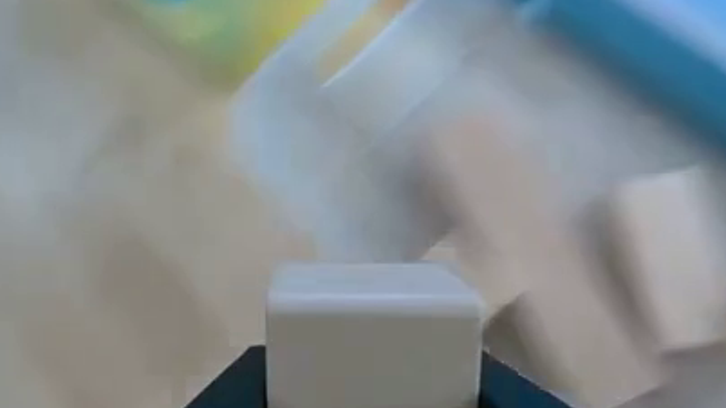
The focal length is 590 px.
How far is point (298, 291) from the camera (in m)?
0.086
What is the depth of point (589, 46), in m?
0.245
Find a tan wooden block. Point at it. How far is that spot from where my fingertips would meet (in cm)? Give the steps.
Where the fingertips would meet: at (354, 367), depth: about 10.9 cm
Tan wooden block: at (678, 269), depth: about 21.6 cm
Forward = object depth - fingertip depth = 21.6 - 10.9 = 10.7 cm
Right of the fingertips: about 13.1 cm
Down from the fingertips: about -1.8 cm
Distance = sqrt(forward^2 + right^2 + down^2) = sqrt(10.7^2 + 13.1^2 + (-1.8)^2) = 17.0 cm
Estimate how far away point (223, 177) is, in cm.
26.2
